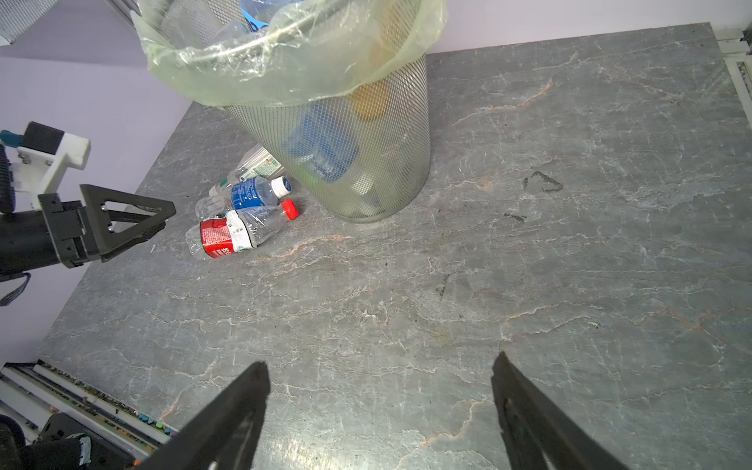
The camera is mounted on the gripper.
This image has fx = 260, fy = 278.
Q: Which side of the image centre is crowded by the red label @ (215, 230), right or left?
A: Left.
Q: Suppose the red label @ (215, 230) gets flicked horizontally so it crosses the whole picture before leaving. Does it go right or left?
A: Right.
